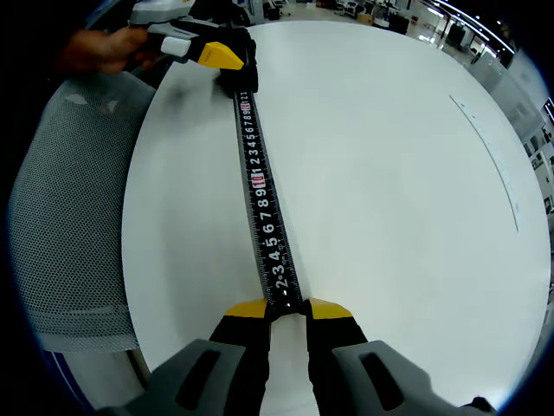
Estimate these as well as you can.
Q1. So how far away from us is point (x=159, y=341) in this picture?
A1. The depth is 11.7 cm.

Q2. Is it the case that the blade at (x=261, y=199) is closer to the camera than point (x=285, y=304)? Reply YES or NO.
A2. NO

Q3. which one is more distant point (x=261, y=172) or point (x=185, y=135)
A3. It's point (x=185, y=135).

